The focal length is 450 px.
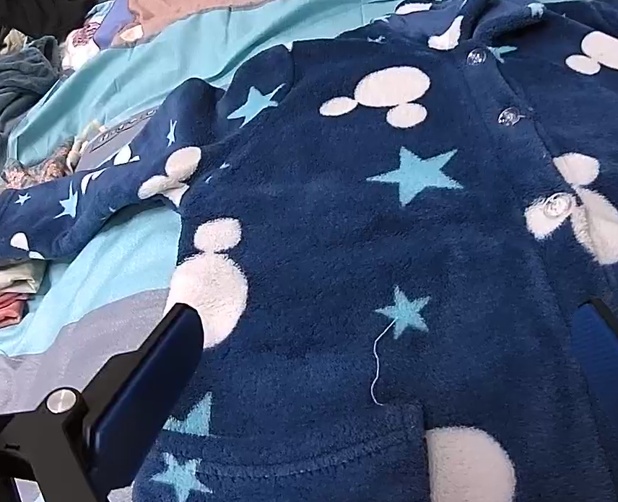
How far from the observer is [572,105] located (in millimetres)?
256

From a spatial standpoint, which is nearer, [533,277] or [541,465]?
[541,465]

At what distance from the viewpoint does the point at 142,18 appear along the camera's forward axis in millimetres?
811

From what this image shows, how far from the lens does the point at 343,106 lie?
320 mm

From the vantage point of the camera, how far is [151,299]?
28.7 centimetres

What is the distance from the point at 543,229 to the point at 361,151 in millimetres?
128

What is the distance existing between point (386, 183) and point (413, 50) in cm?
16.8

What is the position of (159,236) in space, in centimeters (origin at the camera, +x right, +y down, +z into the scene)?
(-11.4, -0.8, 32.8)

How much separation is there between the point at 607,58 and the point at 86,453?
15.50 inches

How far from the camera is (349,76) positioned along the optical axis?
0.34 metres

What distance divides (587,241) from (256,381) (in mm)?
167

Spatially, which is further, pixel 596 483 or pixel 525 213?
pixel 525 213

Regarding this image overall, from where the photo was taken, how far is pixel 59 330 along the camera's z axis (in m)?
0.35

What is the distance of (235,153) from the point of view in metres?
0.30

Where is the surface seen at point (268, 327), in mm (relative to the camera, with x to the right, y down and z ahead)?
(-20, 37, 214)

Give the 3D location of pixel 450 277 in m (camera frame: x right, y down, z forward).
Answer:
(0.065, 0.013, 0.202)

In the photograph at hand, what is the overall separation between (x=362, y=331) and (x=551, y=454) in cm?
9.8

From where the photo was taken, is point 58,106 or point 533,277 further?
point 58,106

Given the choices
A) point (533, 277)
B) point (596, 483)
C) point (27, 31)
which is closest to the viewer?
point (596, 483)

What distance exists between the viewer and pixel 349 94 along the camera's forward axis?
0.33 metres

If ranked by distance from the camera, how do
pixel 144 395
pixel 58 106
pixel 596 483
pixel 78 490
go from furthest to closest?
pixel 58 106, pixel 596 483, pixel 144 395, pixel 78 490

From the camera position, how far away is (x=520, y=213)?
21.2 cm

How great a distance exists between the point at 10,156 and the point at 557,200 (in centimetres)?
82.7
